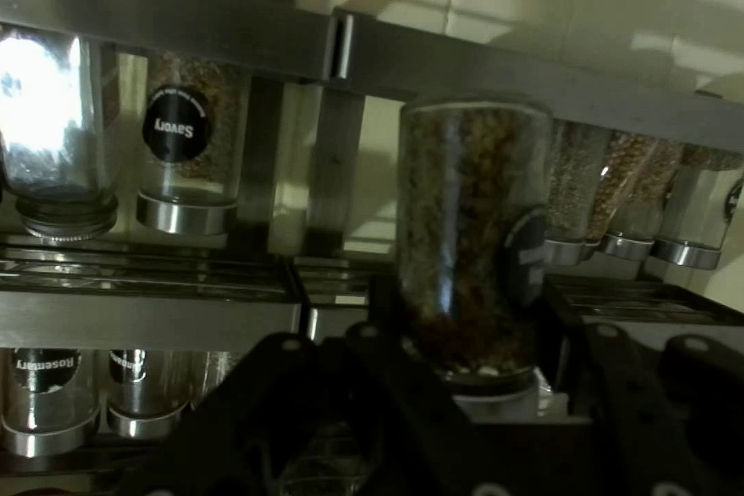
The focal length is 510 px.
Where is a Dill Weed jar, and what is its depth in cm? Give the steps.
Position in the image: (474, 142)
Edges: (459, 394), (477, 99)
Size in pixels = sqrt((477 - 459)**2 + (394 - 99)**2) = 296 px
Actual size ~ 8.0 cm
Distance = focal length * actual size / size in pixels = 510 * 8.0 / 296 = 13.8 cm
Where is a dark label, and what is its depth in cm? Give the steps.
Position in the image: (177, 128)
Edges: (176, 86), (176, 162)
Size in pixels = 162 - 86 = 76 px
Actual size ~ 3.1 cm
Distance = focal length * actual size / size in pixels = 510 * 3.1 / 76 = 20.8 cm
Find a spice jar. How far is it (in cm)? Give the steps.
Position in the image: (198, 88)
Edges: (144, 139), (242, 150)
Size in pixels = sqrt((242 - 144)**2 + (150 - 139)**2) = 99 px
Actual size ~ 4.1 cm
Distance = focal length * actual size / size in pixels = 510 * 4.1 / 99 = 21.1 cm
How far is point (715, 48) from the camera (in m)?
0.36
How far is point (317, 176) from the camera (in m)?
0.31
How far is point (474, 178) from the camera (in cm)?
13.5
